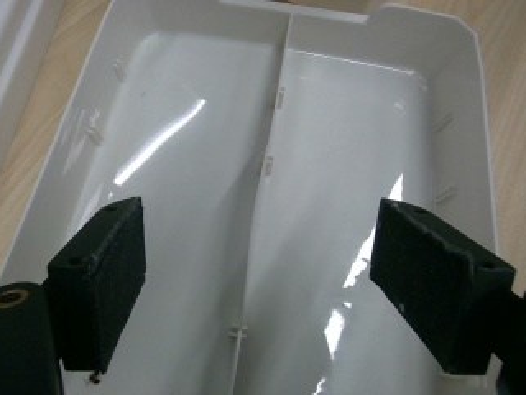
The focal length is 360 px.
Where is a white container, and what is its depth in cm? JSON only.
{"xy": [263, 114], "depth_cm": 18.5}
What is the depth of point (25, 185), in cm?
17.0
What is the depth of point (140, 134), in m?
0.180
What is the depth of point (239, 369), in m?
0.144
